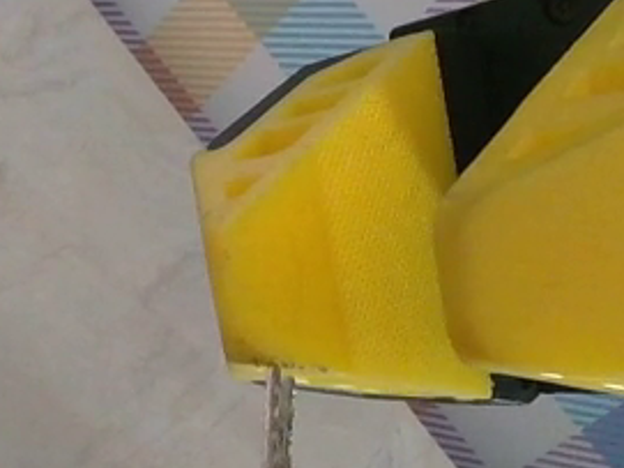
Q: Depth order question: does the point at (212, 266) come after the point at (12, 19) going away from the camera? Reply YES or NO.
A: NO.
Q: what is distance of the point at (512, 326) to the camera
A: About 8.0 cm.
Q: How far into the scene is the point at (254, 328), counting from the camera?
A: About 9.6 cm.
